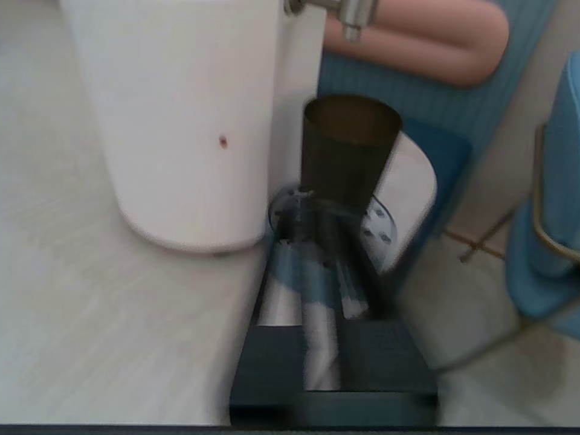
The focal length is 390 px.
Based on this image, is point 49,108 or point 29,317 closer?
point 29,317

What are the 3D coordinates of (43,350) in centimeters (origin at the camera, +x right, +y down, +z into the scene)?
(-19.5, 10.5, 29.7)

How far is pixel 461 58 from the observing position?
3.622 ft

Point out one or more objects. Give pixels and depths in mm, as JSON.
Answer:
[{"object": "dark tapered cup", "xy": [348, 151], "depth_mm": 278}, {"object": "blue chair", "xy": [569, 182], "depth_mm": 685}]

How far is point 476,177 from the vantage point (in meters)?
1.35

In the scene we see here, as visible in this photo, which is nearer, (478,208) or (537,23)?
(537,23)

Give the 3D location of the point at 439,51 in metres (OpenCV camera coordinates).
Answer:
(0.414, -0.465, 1.115)

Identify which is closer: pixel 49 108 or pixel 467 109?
pixel 49 108

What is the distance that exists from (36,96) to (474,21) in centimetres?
103.3

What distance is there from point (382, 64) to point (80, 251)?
111.3 cm

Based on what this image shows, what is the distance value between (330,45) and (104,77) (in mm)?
1109

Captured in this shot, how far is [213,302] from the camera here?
1.145 feet

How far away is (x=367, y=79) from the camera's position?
1.29m

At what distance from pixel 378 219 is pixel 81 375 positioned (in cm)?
28.9

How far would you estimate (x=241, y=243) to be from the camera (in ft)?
1.25

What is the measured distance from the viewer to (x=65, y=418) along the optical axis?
0.871ft

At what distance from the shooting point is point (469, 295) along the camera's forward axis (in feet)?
4.46

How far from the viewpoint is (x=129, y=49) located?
0.26 m
